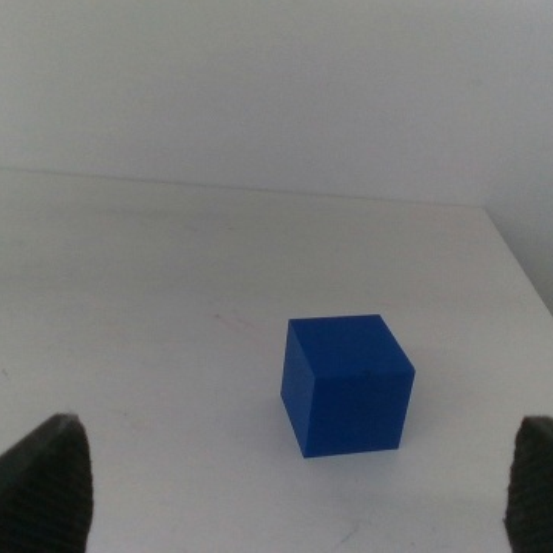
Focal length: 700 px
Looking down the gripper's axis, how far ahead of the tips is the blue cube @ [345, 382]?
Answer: Around 189 mm to go.
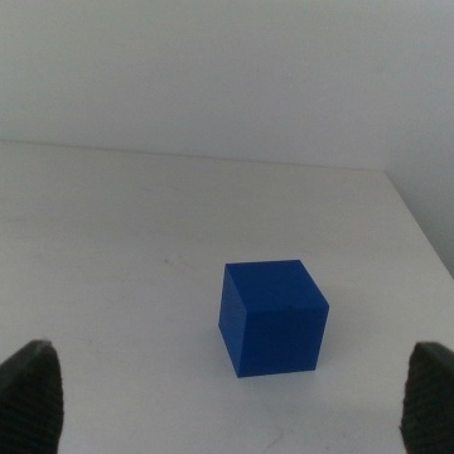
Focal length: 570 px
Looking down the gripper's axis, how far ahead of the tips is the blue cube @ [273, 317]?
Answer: Around 188 mm to go.
